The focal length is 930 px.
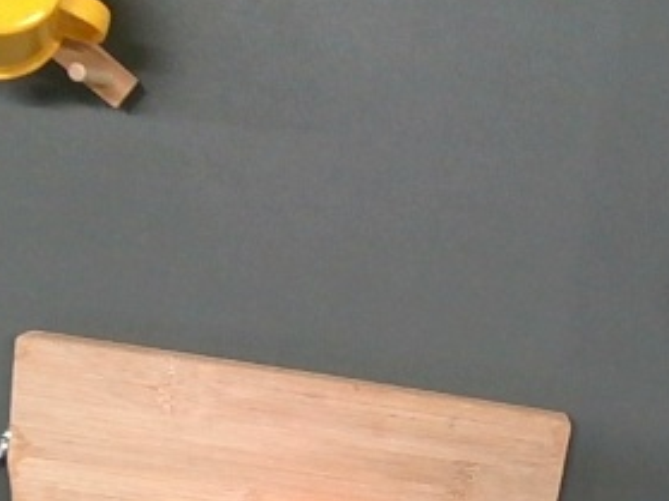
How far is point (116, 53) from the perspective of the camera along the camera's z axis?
22.12 inches

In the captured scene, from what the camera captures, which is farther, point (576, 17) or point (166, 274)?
point (166, 274)

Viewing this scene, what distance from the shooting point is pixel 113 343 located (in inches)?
22.43

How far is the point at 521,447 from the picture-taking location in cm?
53.6

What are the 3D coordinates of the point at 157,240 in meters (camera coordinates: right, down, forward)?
(-0.103, -0.004, 0.566)

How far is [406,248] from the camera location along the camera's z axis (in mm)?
549

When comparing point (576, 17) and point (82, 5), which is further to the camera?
point (576, 17)

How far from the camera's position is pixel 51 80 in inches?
22.32

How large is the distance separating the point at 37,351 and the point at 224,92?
189 millimetres

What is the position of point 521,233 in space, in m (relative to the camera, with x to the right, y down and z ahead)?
(0.110, -0.009, 0.540)

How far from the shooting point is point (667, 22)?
1.716 feet

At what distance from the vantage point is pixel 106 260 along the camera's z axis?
22.46 inches

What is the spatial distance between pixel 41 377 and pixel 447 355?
0.795 feet

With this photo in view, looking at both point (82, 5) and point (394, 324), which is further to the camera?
point (394, 324)

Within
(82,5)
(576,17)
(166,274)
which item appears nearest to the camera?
(82,5)

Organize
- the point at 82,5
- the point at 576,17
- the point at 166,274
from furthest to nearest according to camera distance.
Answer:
the point at 166,274, the point at 576,17, the point at 82,5

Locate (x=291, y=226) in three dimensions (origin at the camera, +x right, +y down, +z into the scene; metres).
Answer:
(-0.024, -0.013, 0.557)

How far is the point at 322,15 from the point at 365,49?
30 millimetres

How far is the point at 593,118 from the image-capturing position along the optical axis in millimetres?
531

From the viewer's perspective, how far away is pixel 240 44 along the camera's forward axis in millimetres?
553

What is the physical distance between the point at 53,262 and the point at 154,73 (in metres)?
0.13

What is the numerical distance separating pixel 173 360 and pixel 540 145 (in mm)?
249

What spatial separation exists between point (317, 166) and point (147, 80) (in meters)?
0.11
